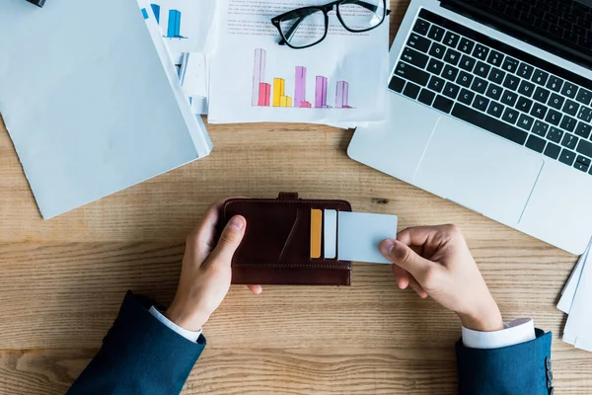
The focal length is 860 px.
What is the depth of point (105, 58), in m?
0.994
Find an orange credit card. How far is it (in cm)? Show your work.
Pixel: (316, 232)
Endpoints: (315, 258), (317, 209)
Apparent size = √((317 − 315)² + (258 − 209)²) = 49 px
Physical size ≈ 5.4 cm
Depth = focal length × physical size ÷ apparent size = 860 × 5.4 ÷ 49 = 94.8 cm
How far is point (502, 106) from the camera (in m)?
0.991
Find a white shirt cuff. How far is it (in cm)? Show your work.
Pixel: (502, 336)
Endpoints: (463, 342), (534, 329)
Apparent size = √((534 − 463)² + (342 − 329)²) = 72 px
Physical size ≈ 8.3 cm
Depth = focal length × physical size ÷ apparent size = 860 × 8.3 ÷ 72 = 99.1 cm
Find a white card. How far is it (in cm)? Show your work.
Pixel: (364, 236)
Endpoints: (337, 245), (396, 224)
Apparent size = √((396 − 337)² + (245 − 224)²) = 63 px
Physical size ≈ 6.8 cm
Depth = focal length × physical size ÷ apparent size = 860 × 6.8 ÷ 63 = 92.8 cm
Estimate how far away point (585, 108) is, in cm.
99.1
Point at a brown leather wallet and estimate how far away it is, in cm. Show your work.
Pixel: (282, 243)
Endpoints: (222, 213), (350, 276)
Apparent size = √((350 − 222)² + (276 − 213)²) = 143 px
Physical size ≈ 15.9 cm
Depth = focal length × physical size ÷ apparent size = 860 × 15.9 ÷ 143 = 95.6 cm
